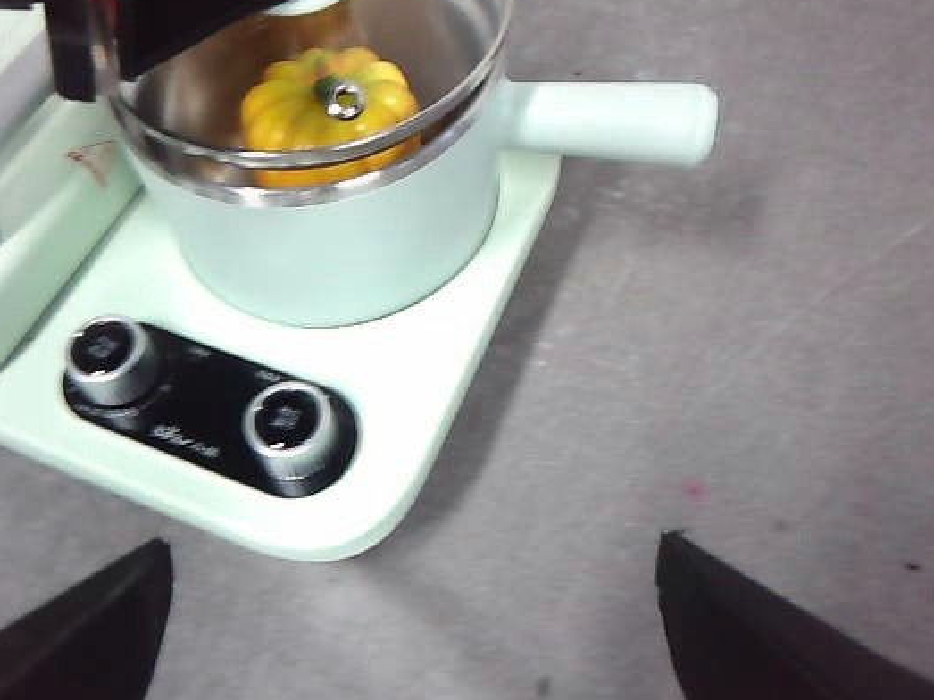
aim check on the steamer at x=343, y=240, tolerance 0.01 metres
no
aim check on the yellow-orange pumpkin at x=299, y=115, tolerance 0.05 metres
no
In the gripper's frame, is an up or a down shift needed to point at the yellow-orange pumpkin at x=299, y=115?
up
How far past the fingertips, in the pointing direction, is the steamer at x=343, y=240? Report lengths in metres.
0.196 metres
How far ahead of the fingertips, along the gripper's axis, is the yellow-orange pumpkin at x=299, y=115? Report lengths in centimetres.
25.5 centimetres
